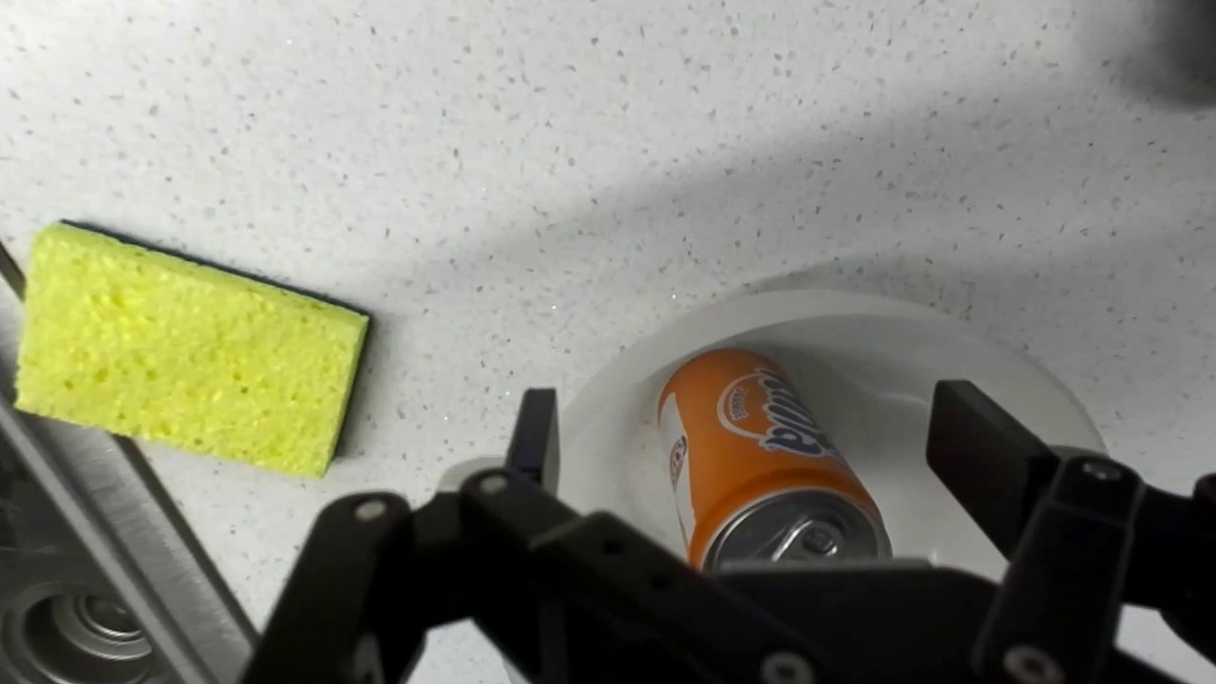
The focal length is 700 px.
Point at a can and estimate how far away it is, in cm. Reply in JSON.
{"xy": [774, 504], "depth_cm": 17.6}
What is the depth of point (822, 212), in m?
0.26
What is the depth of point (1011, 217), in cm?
26.8
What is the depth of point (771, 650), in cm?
7.3
